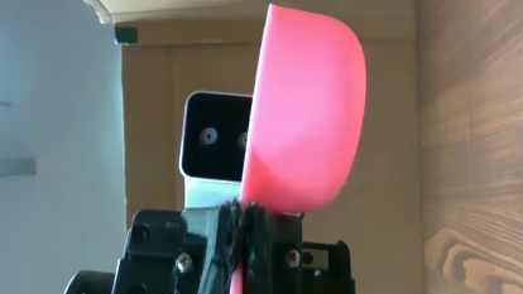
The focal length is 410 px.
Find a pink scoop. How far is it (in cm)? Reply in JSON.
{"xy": [306, 123], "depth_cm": 11.8}
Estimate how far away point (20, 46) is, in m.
2.351
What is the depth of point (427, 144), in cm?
92.9
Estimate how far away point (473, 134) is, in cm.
70.8
